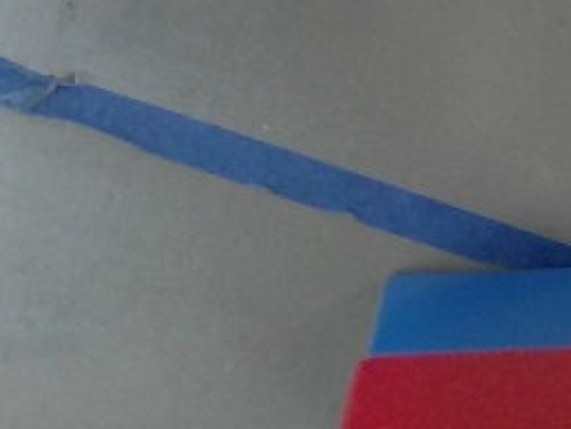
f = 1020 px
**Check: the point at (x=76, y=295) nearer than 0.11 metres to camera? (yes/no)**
no

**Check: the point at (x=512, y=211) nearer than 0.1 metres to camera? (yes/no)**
no

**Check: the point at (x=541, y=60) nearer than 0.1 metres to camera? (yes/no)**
no

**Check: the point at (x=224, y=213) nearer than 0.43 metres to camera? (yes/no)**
yes

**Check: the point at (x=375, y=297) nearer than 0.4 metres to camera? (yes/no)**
yes

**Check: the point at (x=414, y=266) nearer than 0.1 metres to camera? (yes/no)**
no

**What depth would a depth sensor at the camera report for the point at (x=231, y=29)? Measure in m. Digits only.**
0.211

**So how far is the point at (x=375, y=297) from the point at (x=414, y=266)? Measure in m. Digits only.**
0.011

